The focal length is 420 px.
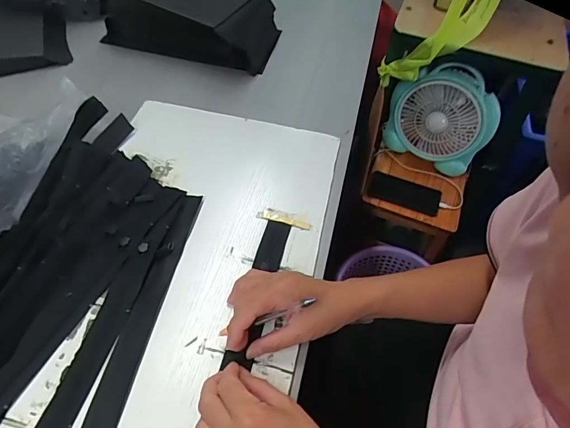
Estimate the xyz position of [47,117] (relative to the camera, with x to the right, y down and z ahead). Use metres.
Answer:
(-0.275, -0.111, 0.486)

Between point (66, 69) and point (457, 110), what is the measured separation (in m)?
0.791

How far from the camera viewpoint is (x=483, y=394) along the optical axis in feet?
1.128

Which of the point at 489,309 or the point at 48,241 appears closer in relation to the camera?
the point at 489,309

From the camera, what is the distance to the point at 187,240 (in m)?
0.511

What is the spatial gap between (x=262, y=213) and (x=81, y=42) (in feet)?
1.644

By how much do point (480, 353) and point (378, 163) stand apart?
731mm

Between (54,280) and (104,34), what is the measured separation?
1.619 ft

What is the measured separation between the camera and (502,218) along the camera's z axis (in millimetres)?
417

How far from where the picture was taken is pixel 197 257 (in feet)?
1.645

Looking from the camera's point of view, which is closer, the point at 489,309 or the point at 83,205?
the point at 489,309

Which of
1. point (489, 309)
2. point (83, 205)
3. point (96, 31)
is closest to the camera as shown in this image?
point (489, 309)

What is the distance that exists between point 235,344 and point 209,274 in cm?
10.6

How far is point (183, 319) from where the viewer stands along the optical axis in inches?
17.71

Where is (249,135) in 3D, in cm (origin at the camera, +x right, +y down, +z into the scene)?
(-5.5, -11.9, 64.2)

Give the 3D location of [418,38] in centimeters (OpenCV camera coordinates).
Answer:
(26.9, -35.3, 84.5)

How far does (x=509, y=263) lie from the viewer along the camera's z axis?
34.6 cm

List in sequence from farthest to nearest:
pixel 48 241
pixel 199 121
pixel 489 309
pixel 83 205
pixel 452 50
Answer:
pixel 452 50 → pixel 199 121 → pixel 83 205 → pixel 48 241 → pixel 489 309

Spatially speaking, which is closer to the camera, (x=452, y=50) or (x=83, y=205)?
(x=83, y=205)

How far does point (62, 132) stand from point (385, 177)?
72.6cm

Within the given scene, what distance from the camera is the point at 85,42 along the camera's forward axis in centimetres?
75.3

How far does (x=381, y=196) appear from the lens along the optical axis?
986 mm

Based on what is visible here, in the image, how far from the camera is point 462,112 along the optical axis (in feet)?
3.085
